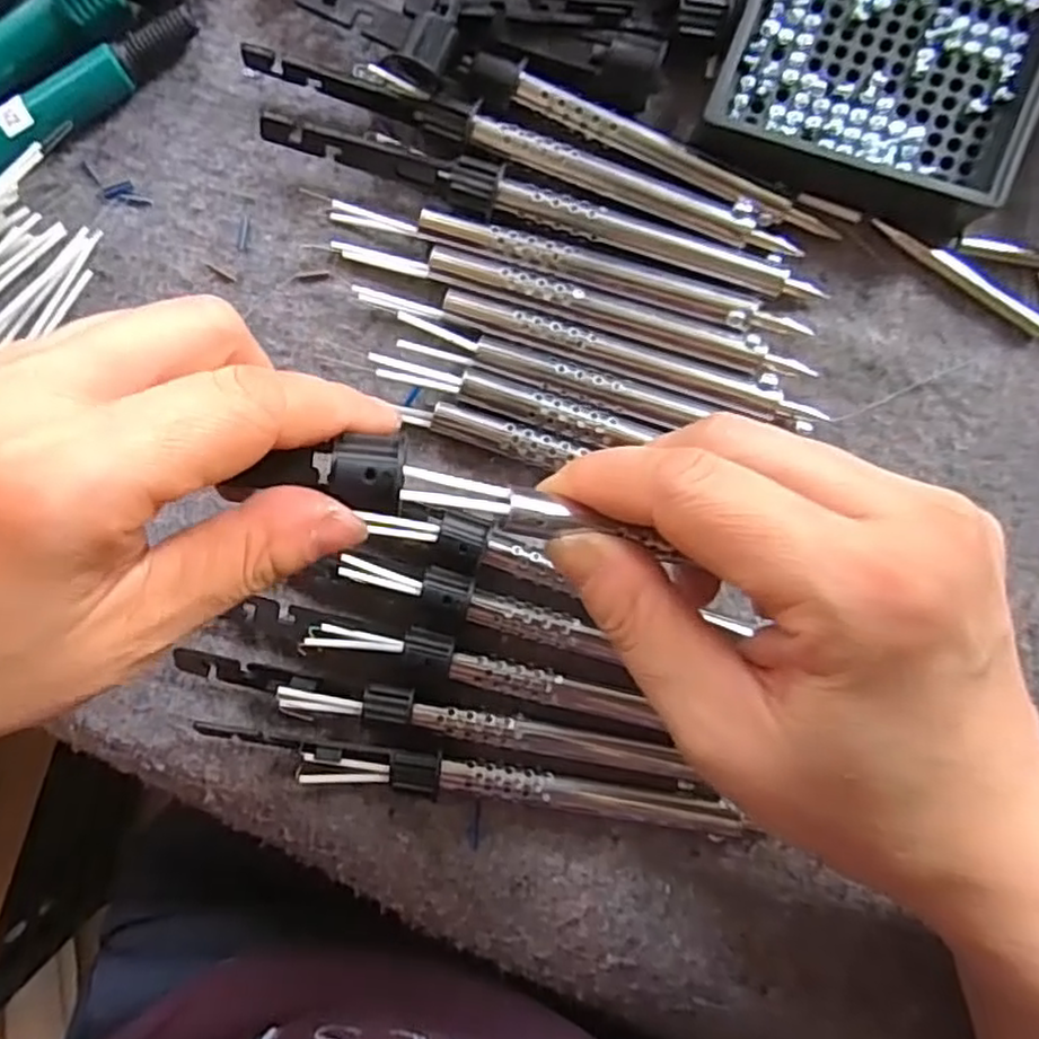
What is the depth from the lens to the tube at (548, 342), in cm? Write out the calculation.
Edges: (362, 288), (825, 420)
Physical size across the line of sight ≈ 16.0 cm
Apparent size = √((825 - 362)² + (420 - 288)²) = 481 px
Focal length ≈ 770 px
Distance = focal length × physical size / apparent size = 770 × 16.0 / 481 = 25.6 cm
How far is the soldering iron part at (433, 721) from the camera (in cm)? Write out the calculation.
Edges: (184, 671), (693, 771)
Physical size across the line of sight ≈ 17.2 cm
Apparent size = √((693 - 184)² + (771 - 671)²) = 519 px
Distance = focal length × physical size / apparent size = 770 × 17.2 / 519 = 25.5 cm
